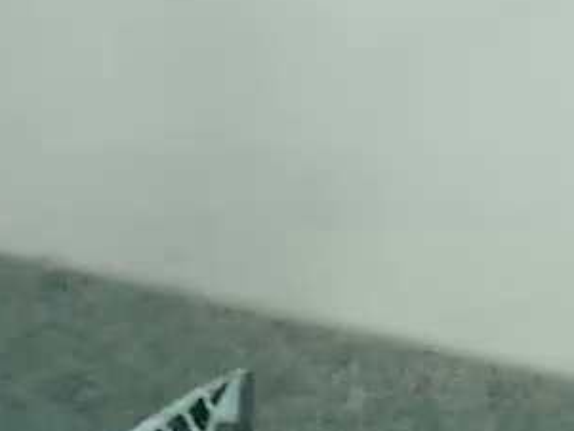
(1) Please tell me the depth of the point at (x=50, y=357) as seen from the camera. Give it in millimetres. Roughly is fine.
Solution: 376 millimetres.
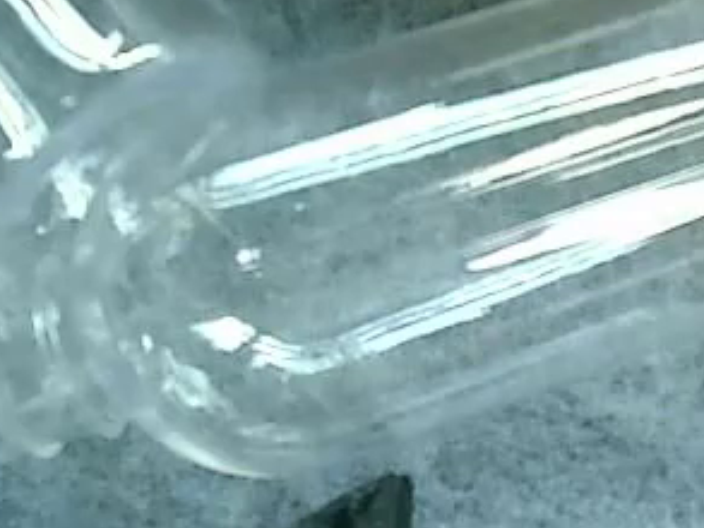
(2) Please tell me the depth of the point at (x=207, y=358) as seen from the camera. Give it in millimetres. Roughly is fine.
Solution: 135 millimetres.
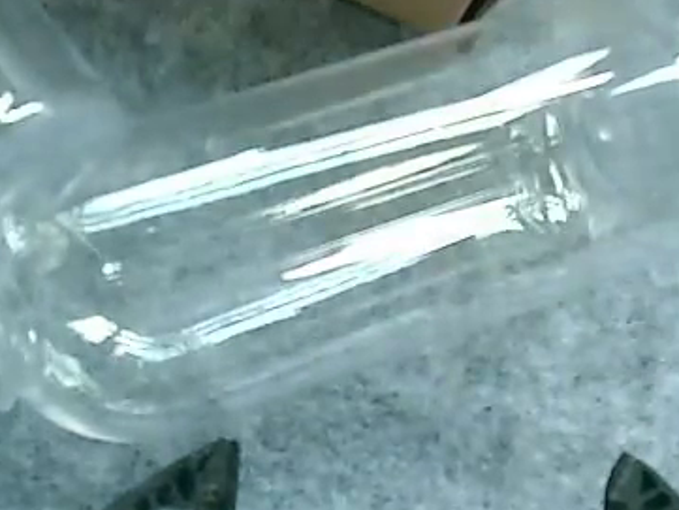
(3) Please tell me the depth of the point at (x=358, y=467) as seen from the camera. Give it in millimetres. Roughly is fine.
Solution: 133 millimetres.
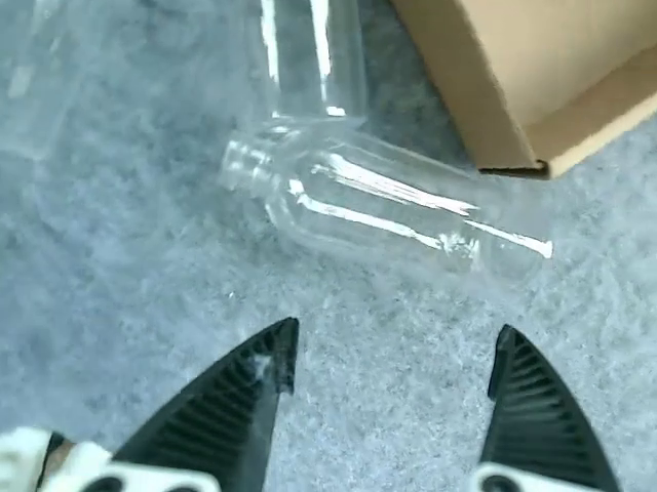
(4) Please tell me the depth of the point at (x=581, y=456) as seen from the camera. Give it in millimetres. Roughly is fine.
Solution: 80 millimetres.
